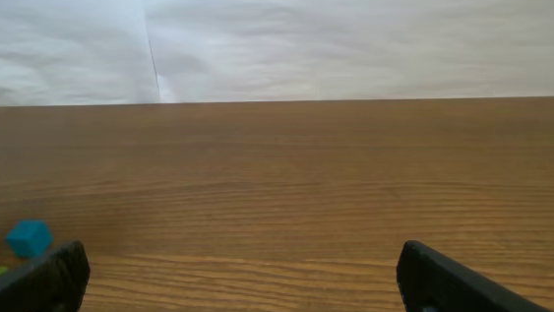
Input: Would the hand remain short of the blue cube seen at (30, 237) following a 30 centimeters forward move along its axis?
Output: no
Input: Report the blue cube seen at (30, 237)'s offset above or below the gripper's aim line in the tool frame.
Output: down by 14.8 centimeters
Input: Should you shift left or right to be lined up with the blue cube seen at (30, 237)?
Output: left
